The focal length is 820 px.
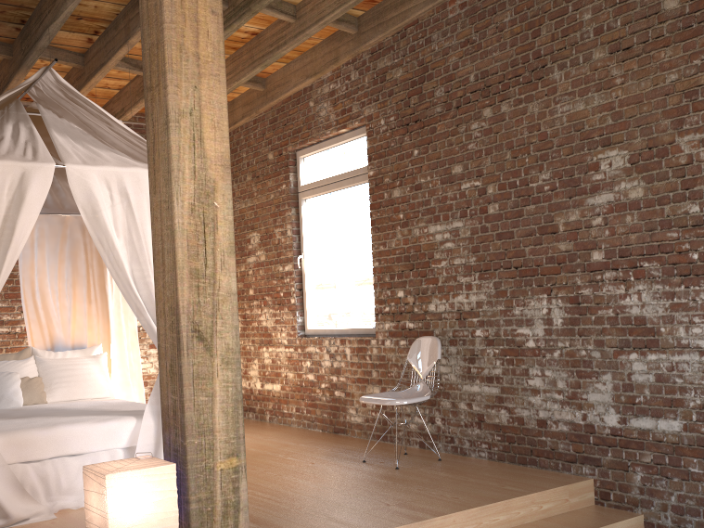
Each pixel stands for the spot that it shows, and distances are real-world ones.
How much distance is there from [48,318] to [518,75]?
435 cm

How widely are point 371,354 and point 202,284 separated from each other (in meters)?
3.42

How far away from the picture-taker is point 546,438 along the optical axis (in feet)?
17.3

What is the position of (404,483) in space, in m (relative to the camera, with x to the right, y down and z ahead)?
(0.34, 1.40, 5.10)

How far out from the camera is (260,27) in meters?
6.97

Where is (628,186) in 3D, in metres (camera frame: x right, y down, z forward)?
(1.60, -0.45, 4.78)

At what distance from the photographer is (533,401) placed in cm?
537

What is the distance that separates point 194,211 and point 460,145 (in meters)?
2.82

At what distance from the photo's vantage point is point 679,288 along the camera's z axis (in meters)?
4.50

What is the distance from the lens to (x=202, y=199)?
12.1 feet

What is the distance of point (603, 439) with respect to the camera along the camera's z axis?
16.1 feet

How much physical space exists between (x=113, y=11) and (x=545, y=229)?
12.1 feet

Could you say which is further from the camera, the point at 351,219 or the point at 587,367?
the point at 351,219

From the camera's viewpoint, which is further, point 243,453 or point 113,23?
point 113,23

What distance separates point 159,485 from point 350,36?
4617mm

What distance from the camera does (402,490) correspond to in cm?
492

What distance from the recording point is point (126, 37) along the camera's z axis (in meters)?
6.37

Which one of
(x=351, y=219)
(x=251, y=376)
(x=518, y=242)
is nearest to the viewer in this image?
(x=518, y=242)

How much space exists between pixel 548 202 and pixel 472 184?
0.73 metres

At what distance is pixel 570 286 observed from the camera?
512cm

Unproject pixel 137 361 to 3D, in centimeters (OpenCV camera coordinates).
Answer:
(-177, 81, 675)

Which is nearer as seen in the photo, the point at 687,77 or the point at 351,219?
the point at 687,77

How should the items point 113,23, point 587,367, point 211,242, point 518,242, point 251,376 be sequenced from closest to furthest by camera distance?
point 211,242, point 587,367, point 518,242, point 113,23, point 251,376
